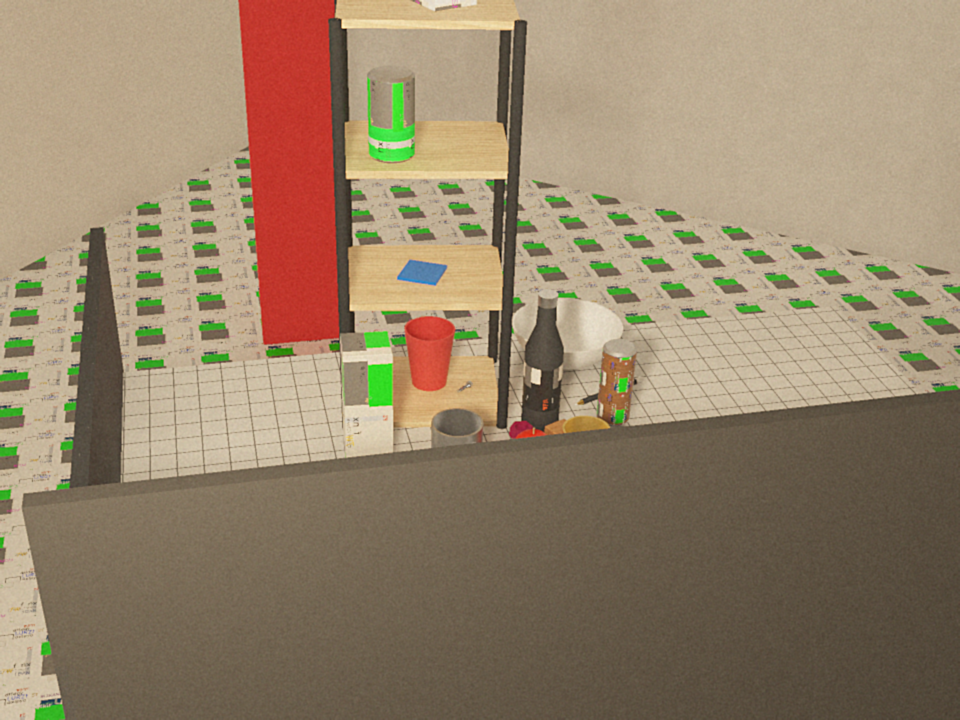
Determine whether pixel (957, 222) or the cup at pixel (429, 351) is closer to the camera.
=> The cup at pixel (429, 351).
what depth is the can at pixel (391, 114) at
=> About 1.68 m.
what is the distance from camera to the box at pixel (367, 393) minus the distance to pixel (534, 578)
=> About 0.56 m.
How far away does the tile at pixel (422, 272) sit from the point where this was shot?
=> About 1.89 m.
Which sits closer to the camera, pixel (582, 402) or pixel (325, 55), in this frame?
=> Pixel (582, 402).
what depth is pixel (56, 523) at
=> About 1.04 m.
